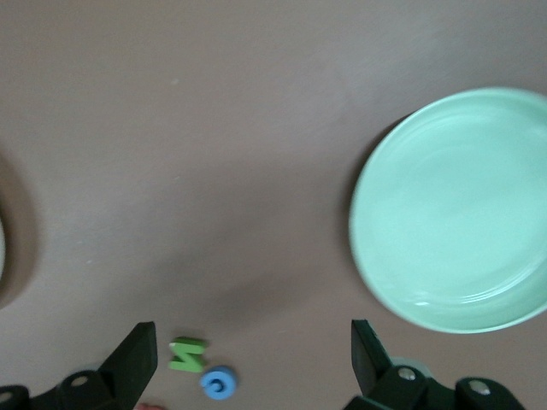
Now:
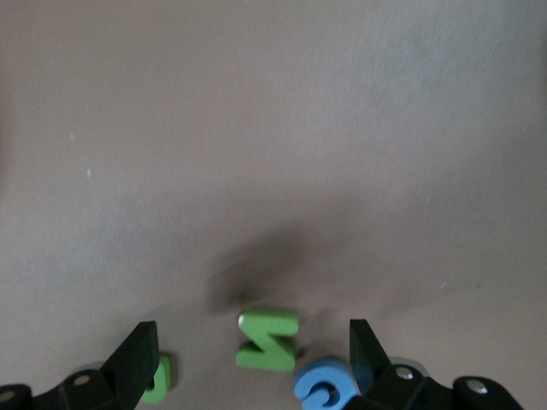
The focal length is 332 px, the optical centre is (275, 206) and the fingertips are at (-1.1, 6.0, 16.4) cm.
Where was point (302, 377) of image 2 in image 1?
[204, 376]
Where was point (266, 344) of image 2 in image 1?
[186, 357]
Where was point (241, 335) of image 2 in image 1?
[171, 353]
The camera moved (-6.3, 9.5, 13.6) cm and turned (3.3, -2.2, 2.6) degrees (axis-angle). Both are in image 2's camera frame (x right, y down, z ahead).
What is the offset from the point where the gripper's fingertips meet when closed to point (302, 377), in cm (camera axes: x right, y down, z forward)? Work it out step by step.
In image 1: (204, 376)
Lens distortion: small
Without the rotation = (204, 376) rotated by (-3.3, 2.2, -2.6) degrees = (224, 402)
Disparity in x = 224 - 302 = -78 px
Pixels from centre = 224 - 275 = -51 px
Depth = (focal length * move right - pixels from centre * move ahead) / disparity = (332 * (-6.3) - (-51) * 13.6) / (-78) = (-2091.6 - (-693.6)) / (-78) = -1398 / (-78) = 17.9 cm
Right of the camera = (x - centre x) * depth / focal length = (302 - 275) * 17.9 / 332 = 1.5 cm
Down from the camera = (y - centre y) * depth / focal length = (377 - 206) * 17.9 / 332 = 9.2 cm
Offset = (right, down, depth) - fingertips = (1.5, 9.2, 17.9) - (-1.1, 6.0, 16.4) = (2.6, 3.2, 1.5) cm
Between the fingers? no
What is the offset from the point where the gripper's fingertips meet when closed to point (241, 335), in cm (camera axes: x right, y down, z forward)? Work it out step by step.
In image 1: (171, 353)
Lens distortion: small
Without the rotation = (171, 353) rotated by (-3.3, 2.2, -2.6) degrees = (189, 379)
Disparity in x = 189 - 241 = -52 px
Pixels from centre = 189 - 275 = -86 px
Depth = (focal length * move right - pixels from centre * move ahead) / disparity = (332 * (-6.3) - (-86) * 13.6) / (-52) = (-2091.6 - (-1169.6)) / (-52) = -922 / (-52) = 17.7 cm
Right of the camera = (x - centre x) * depth / focal length = (241 - 275) * 17.7 / 332 = -1.8 cm
Down from the camera = (y - centre y) * depth / focal length = (335 - 206) * 17.7 / 332 = 6.9 cm
Offset = (right, down, depth) - fingertips = (-1.8, 6.9, 17.7) - (-1.1, 6.0, 16.4) = (-0.7, 0.9, 1.3) cm
Between the fingers? maybe
